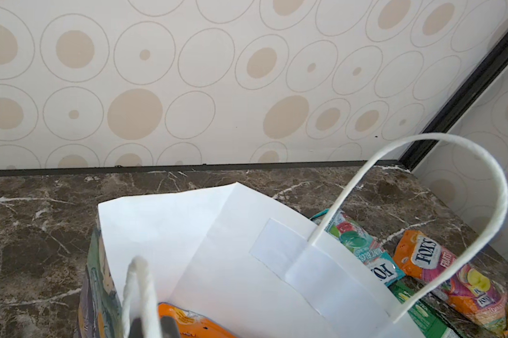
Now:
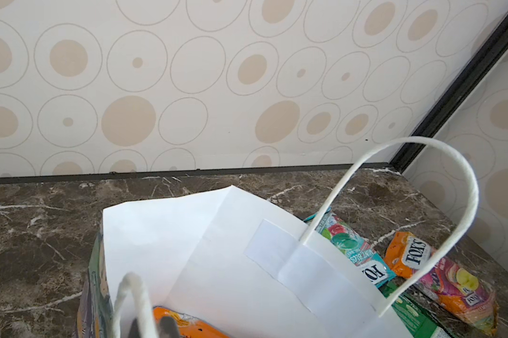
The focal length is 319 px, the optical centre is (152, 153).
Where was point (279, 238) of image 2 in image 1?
[286, 238]
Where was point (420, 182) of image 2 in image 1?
[430, 180]
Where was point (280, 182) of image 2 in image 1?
[288, 179]
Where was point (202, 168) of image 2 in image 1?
[208, 163]
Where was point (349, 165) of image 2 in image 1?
[360, 162]
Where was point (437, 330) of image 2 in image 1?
[447, 331]
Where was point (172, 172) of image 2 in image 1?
[178, 167]
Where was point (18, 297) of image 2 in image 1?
[22, 291]
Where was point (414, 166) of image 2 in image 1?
[424, 164]
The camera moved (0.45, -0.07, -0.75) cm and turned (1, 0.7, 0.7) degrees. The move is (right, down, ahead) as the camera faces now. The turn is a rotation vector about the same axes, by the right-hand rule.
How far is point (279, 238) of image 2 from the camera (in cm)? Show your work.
Same point in image 1: (286, 238)
Lens distortion: small, but non-square pixels can throw off triangulation
Estimated depth: about 25.3 cm
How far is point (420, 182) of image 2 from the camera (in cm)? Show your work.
Same point in image 1: (430, 180)
Lens distortion: small
With the camera's turn undone = (430, 180) rotated by (-1, -0.7, -0.7) degrees = (424, 182)
Parallax in x = 424 - 420 = 4 px, too small to triangulate
Estimated depth: about 83.6 cm
